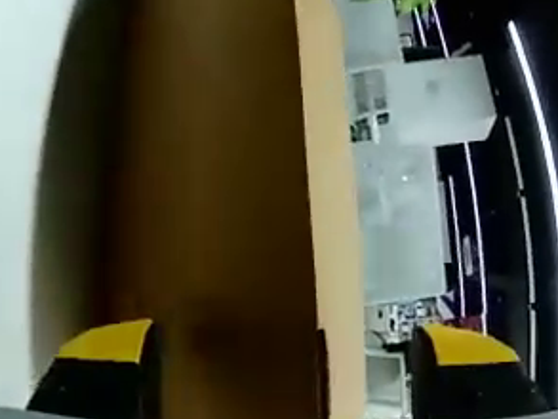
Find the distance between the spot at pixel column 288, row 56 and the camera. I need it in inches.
That's 5.4 inches.

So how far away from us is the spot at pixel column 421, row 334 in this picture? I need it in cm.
Around 10.6 centimetres.

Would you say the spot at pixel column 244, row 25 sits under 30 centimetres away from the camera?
Yes

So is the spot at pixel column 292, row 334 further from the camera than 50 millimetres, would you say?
Yes

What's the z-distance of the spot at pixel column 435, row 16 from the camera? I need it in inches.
It's about 192.2 inches away.

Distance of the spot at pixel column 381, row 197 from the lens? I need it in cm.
Estimated at 112.7 centimetres.

